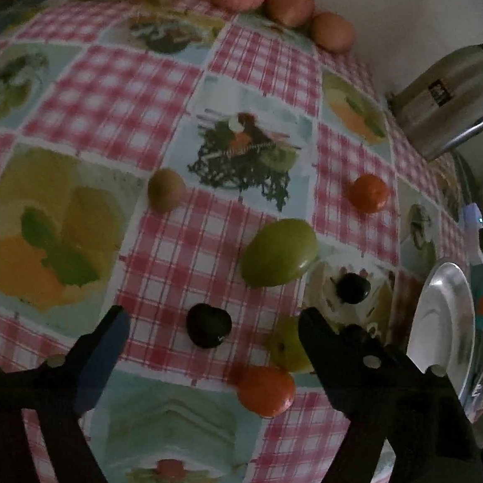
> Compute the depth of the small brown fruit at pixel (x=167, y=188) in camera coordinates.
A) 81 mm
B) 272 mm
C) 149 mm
C
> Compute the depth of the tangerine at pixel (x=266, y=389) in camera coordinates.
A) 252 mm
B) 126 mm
B
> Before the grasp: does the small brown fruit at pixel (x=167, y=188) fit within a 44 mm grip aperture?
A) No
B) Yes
B
